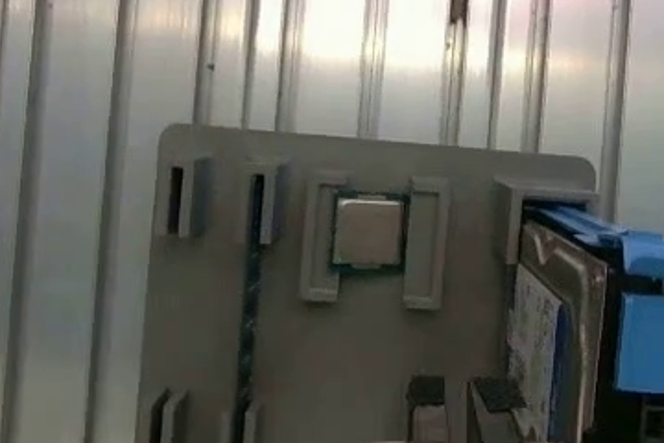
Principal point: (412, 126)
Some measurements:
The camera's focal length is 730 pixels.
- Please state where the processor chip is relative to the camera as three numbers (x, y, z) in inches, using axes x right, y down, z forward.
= (-0.8, 1.9, 13.2)
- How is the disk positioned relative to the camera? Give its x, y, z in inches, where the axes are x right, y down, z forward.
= (1.9, 2.7, 10.1)
